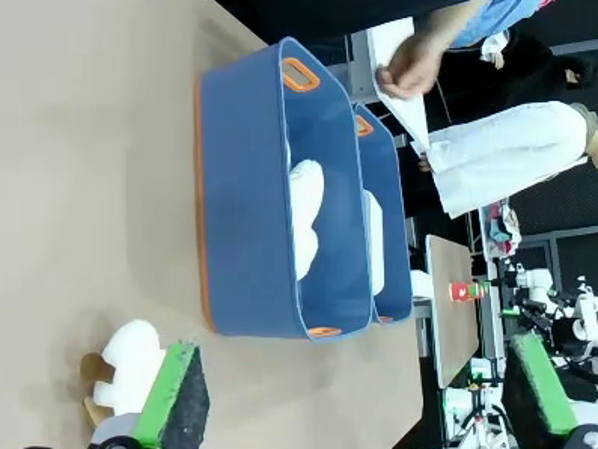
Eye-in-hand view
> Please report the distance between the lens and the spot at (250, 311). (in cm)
45.8 centimeters
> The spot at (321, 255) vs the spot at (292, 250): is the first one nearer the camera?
no
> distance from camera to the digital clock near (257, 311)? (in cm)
I don't see a digital clock.
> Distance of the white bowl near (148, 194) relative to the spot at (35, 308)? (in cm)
This image doesn't seem to have a white bowl in it.
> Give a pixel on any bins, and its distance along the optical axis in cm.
(276, 199), 44.8 centimeters
